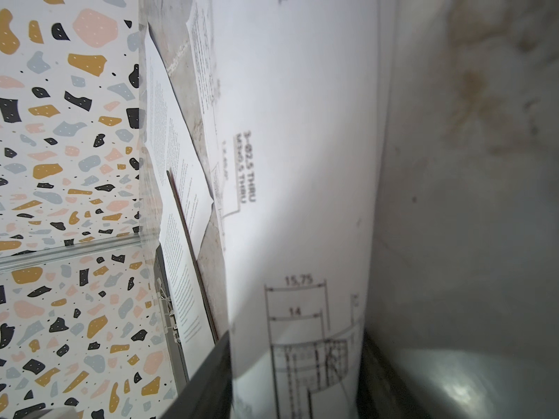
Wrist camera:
How far into the scene is the spot at (106, 394), counting from the camera (centimetres)?

72 cm

Which is at less depth: the spot at (60, 153) or the spot at (246, 390)?

the spot at (246, 390)

From the camera, how far is the spot at (404, 365) (centimetres)?

8 cm

Which object has the greater depth, the spot at (535, 105) or the spot at (81, 130)?

the spot at (81, 130)

What distance separates the spot at (458, 97) from the camera (centimetres)?

6 cm

